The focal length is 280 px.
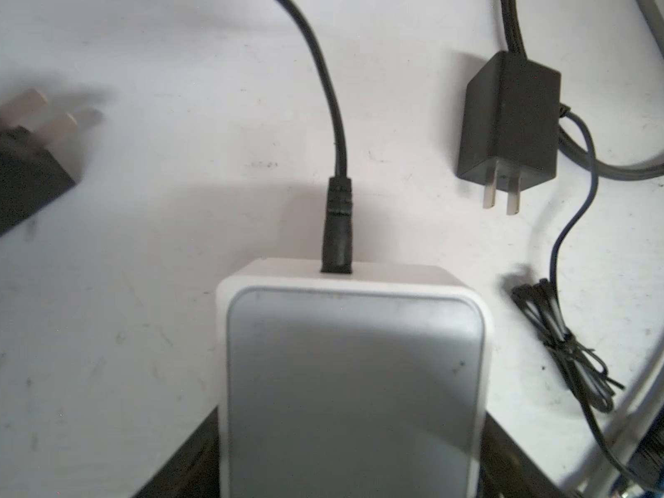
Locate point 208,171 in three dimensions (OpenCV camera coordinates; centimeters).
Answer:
(-5.1, -3.0, 11.8)

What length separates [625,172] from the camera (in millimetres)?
148

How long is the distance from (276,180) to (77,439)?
0.112m

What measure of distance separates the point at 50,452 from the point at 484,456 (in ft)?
0.457

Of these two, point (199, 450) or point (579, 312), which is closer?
point (199, 450)

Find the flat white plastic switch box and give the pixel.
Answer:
(353, 379)

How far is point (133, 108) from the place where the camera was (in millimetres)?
116

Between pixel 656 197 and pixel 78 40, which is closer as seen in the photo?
pixel 78 40

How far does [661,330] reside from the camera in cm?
14.7

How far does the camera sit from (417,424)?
70 millimetres

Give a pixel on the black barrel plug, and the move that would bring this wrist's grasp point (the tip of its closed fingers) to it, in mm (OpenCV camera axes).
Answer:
[338, 232], offset (-2, -53, -22)

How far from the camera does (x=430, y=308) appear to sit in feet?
0.220

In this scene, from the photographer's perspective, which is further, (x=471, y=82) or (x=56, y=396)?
(x=471, y=82)

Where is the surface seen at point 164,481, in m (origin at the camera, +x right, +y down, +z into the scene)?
(-0.036, 0.047, 0.064)

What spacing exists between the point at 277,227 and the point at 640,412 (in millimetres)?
202

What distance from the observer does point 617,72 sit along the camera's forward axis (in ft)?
0.531

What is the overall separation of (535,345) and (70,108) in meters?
0.225

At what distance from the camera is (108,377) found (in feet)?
0.347

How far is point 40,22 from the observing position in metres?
0.114
